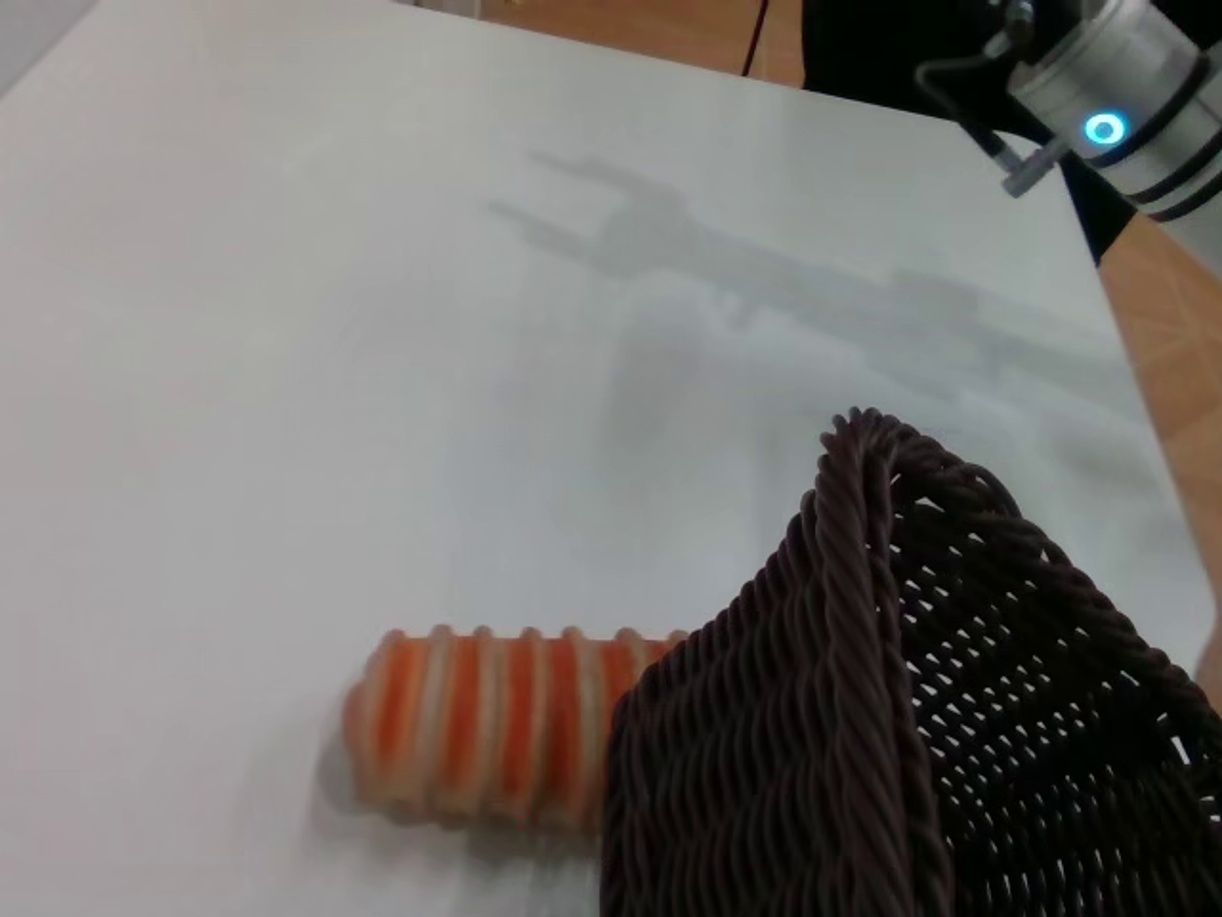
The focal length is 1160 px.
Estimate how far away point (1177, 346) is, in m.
1.664
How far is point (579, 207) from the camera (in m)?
0.616
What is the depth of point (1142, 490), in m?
0.551
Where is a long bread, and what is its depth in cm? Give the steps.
Pixel: (501, 725)
Endpoints: (507, 825), (515, 637)
Size in the image = √((515 − 507)² + (825 − 637)²) = 188 px
Real size ≈ 6.0 cm
Depth = focal length × real size ÷ size in the image = 1160 × 6.0 ÷ 188 = 37.0 cm
